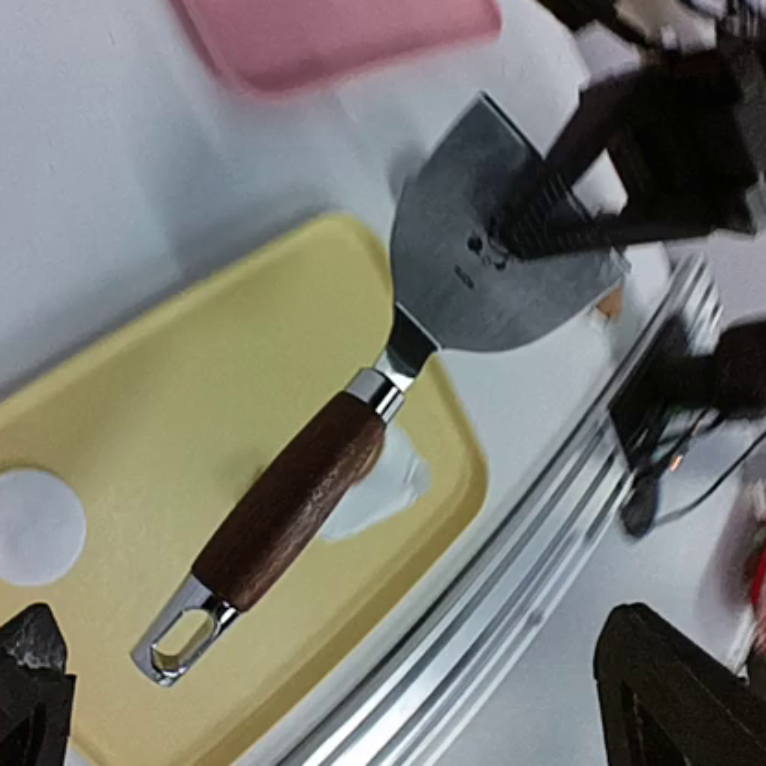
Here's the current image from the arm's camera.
If you covered the left half of this photo with your hand, would most of the yellow board at (161, 422) still be visible?
no
I want to add a text label beside the metal scraper on its side facing the gripper. Should it go to the right or left of the metal scraper?
left
